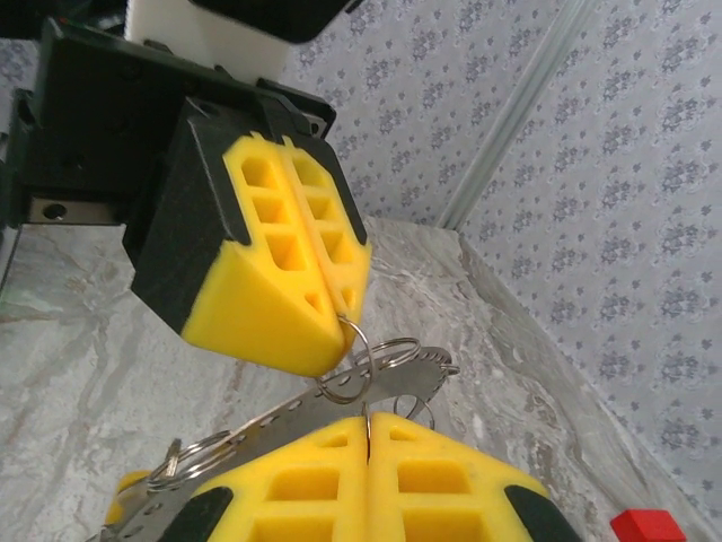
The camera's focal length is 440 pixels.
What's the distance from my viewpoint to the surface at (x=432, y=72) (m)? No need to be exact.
Approximately 0.73 metres.
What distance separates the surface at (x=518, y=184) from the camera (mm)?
836 millimetres from the camera.
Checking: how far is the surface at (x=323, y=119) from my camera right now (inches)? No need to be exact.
Roughly 7 inches.
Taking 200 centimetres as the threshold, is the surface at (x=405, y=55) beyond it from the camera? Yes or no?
No.
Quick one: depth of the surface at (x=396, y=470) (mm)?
Roughly 70 millimetres.
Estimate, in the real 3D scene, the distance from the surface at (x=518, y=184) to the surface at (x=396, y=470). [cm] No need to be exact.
Around 84 centimetres.
